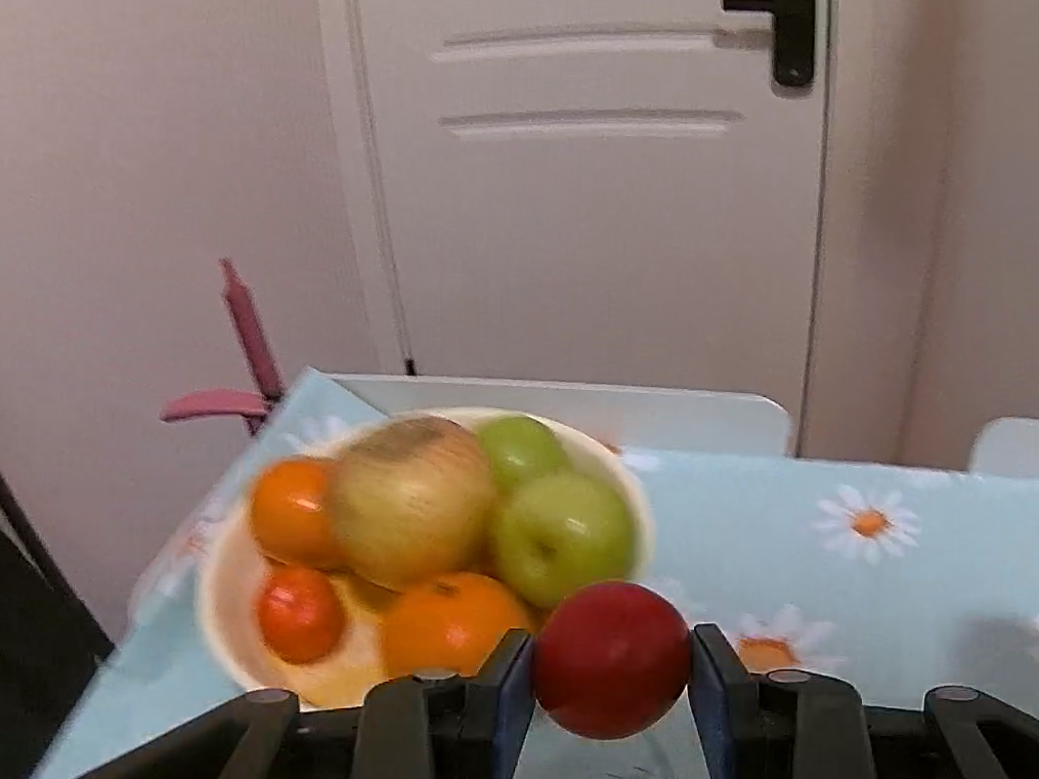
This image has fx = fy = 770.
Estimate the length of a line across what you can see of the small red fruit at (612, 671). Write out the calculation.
Physical span ≈ 3.1 cm
Edges: (612, 581), (612, 739)
Apparent span = 739 − 581 = 158 px
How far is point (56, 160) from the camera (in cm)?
60.8
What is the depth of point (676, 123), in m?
1.101
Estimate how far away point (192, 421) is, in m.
0.923
